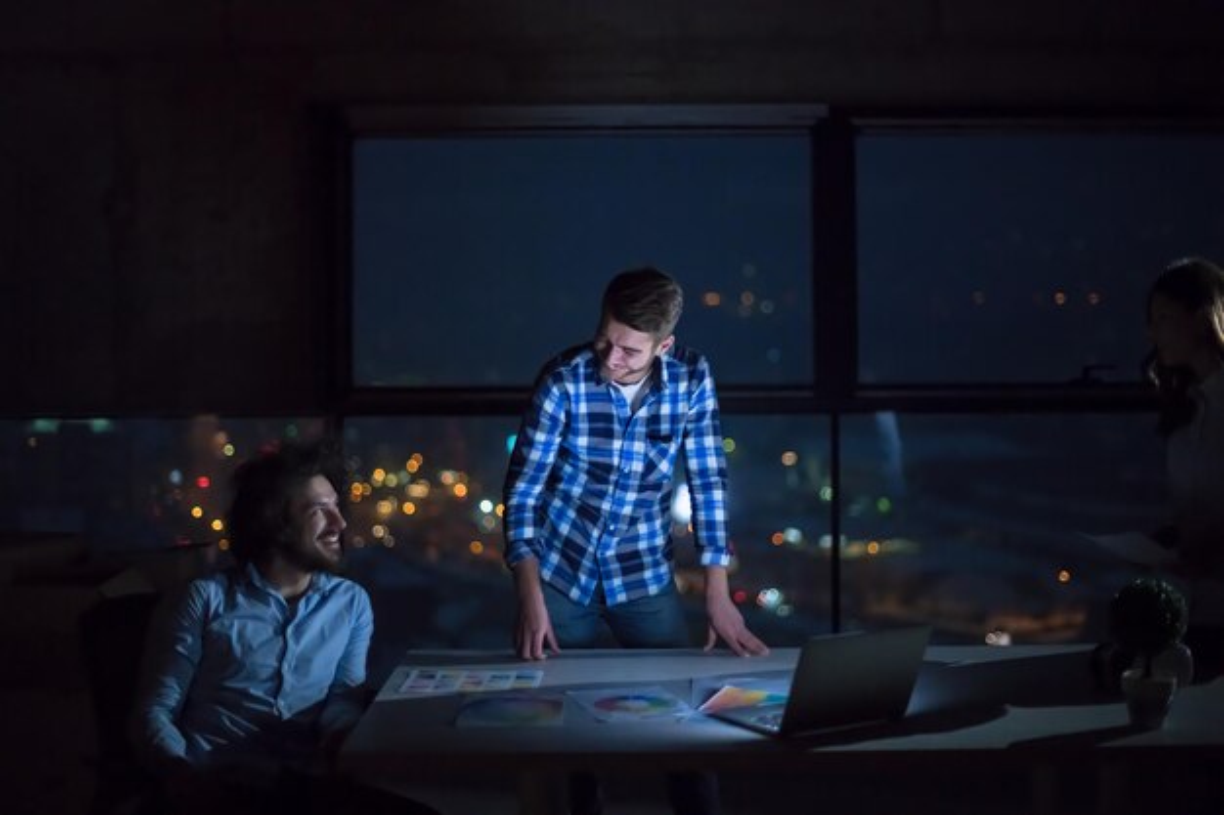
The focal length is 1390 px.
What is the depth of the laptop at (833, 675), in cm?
208.6
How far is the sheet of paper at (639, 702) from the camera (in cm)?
228.3
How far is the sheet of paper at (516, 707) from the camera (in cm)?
223.6
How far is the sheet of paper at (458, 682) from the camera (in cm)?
247.3
